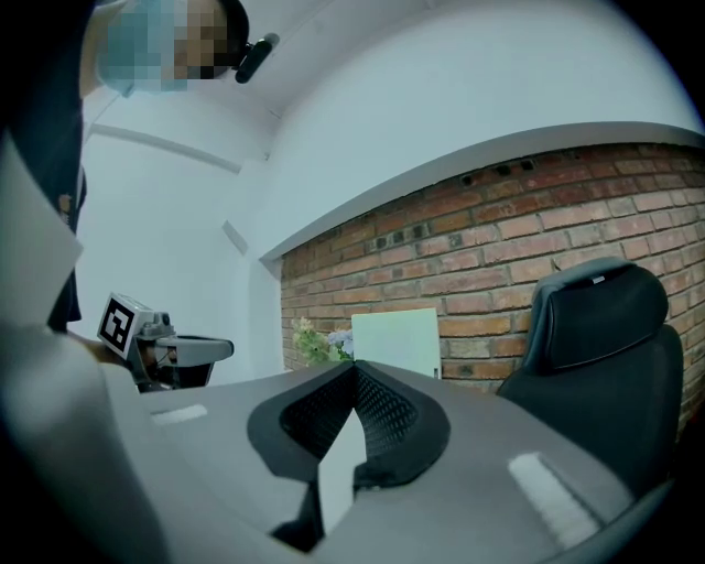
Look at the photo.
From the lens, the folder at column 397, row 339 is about 41.1 centimeters away.
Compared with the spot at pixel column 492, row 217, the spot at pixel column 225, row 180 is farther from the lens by 50.0 centimeters.
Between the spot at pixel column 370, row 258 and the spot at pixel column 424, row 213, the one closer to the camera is the spot at pixel column 424, row 213.
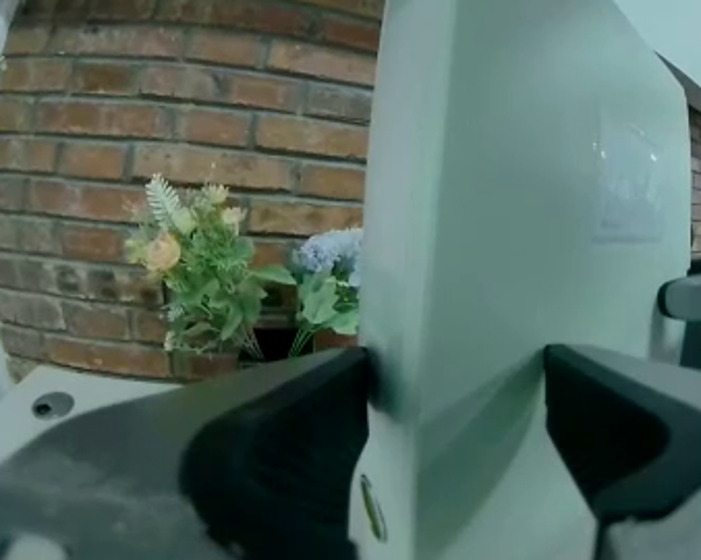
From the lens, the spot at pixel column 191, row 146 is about 40.7 centimeters away.
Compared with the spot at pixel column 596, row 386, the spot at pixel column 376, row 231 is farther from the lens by 3.1 centimeters.
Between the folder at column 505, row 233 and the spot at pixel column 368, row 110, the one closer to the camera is the folder at column 505, row 233.
